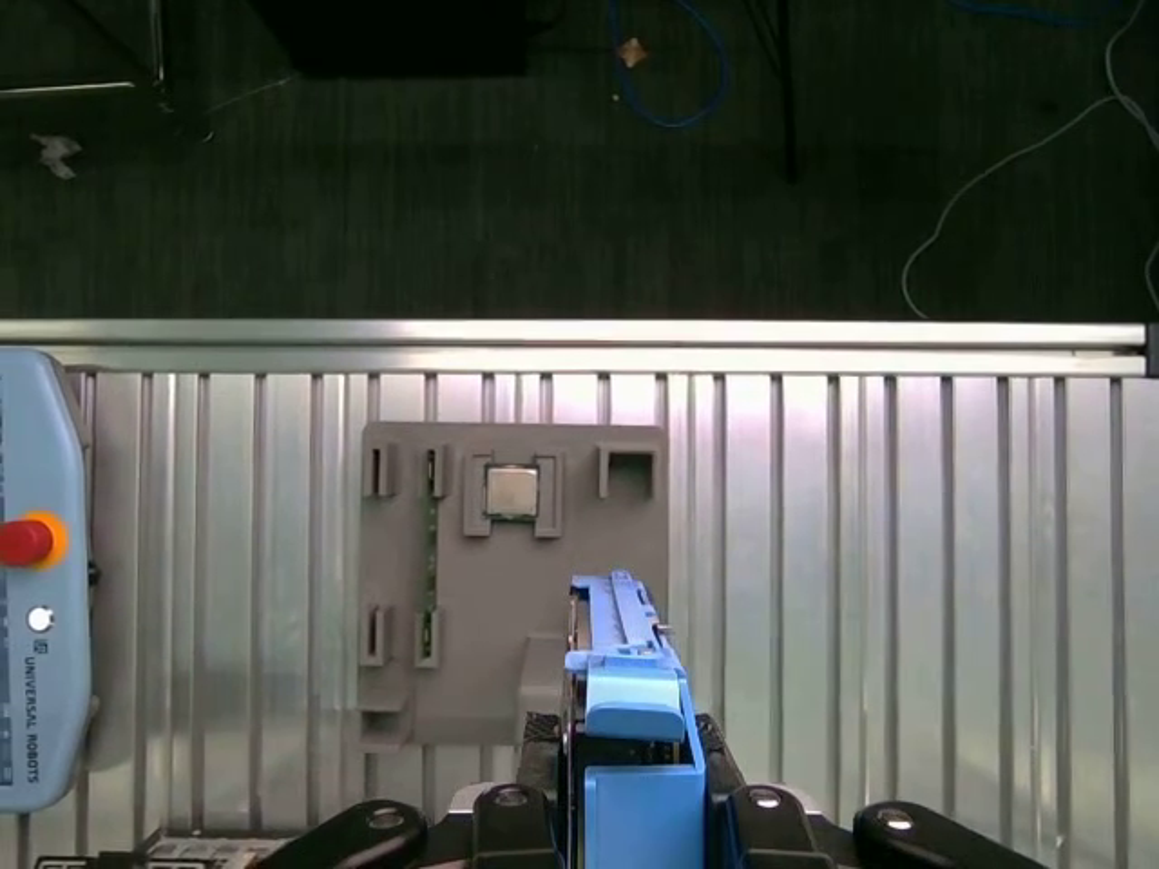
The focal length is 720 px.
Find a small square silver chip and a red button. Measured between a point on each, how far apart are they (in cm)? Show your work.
Small square silver chip: pixel (509, 495), depth ≈ 47.2 cm
Red button: pixel (24, 542), depth ≈ 42.9 cm
Difference across the image ≈ 29.2 cm
Depth difference = 47.2 − 42.9 = 4.3 cm
Distance = √(difference across the image² + depth difference²) = √(29.2² + 4.3²) = 29.5 cm
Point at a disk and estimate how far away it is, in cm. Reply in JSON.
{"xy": [634, 717], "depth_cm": 12.4}
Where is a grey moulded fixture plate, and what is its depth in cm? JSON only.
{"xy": [517, 596], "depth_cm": 48.1}
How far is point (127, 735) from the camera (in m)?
0.488
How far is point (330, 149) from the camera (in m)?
1.329
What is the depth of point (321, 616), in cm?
49.0
